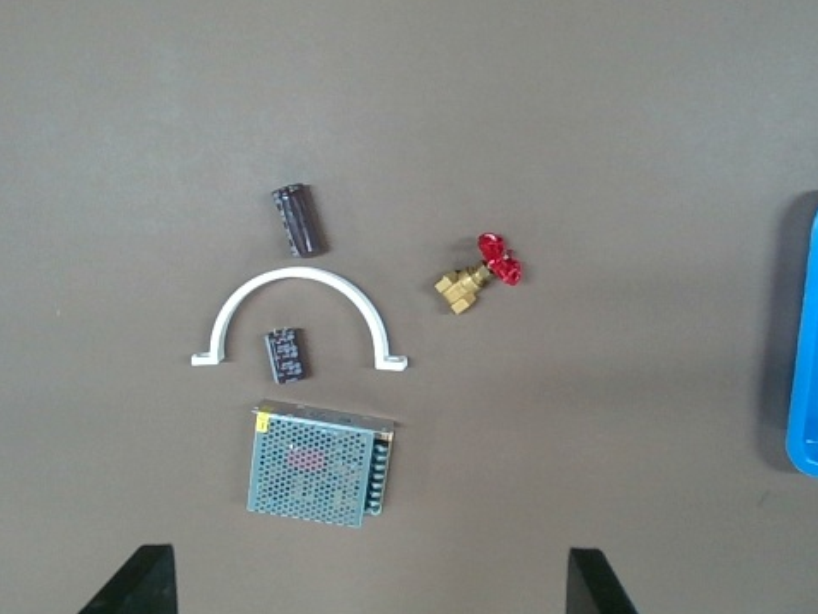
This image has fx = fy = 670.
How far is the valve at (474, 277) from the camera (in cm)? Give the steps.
Real span ≈ 7.0 cm
Opposite edges: (446, 299), (509, 252)
Span in pixels = √((509 − 446)² + (299 − 252)²) = 79 px
Distance = focal length × real span ÷ span in pixels = 670 × 7.0 ÷ 79 = 59.4 cm
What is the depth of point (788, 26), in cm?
56.2
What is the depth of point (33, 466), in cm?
66.3
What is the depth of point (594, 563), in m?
0.140
